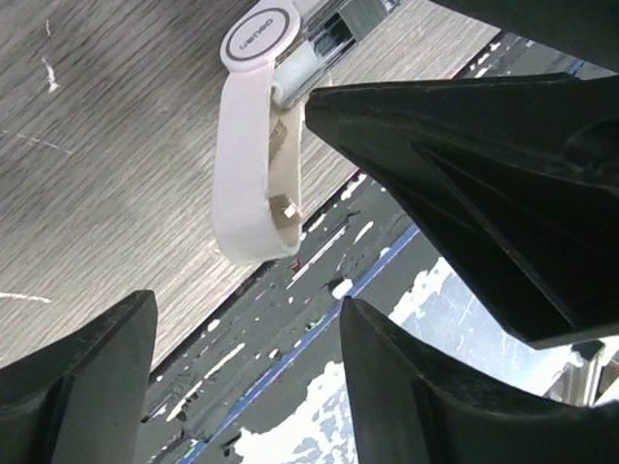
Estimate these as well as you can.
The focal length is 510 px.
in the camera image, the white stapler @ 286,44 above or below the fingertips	above
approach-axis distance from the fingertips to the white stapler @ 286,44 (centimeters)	5
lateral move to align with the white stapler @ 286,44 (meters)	right by 0.01
